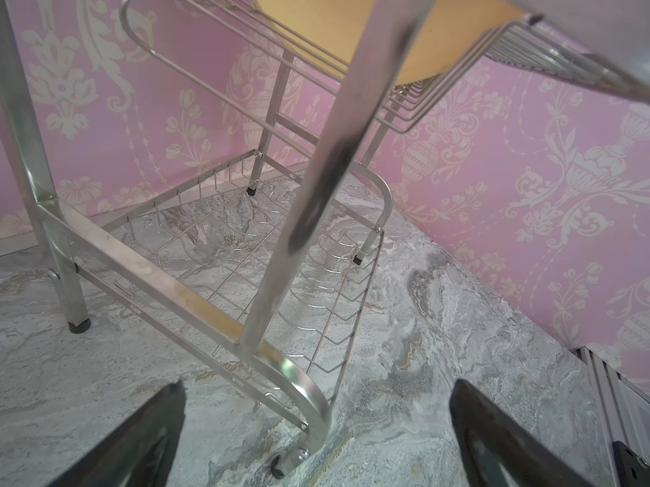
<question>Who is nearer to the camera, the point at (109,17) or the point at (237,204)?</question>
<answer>The point at (109,17).</answer>
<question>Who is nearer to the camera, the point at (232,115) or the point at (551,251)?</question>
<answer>The point at (232,115).</answer>
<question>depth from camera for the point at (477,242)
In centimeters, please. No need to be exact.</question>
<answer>68 cm.</answer>
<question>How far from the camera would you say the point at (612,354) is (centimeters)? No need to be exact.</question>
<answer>61 cm.</answer>
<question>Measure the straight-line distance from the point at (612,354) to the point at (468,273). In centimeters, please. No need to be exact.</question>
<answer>33 cm.</answer>
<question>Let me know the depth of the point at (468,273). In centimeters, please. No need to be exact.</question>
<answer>64 cm.</answer>
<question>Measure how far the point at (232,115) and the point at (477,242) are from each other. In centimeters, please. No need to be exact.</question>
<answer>61 cm.</answer>
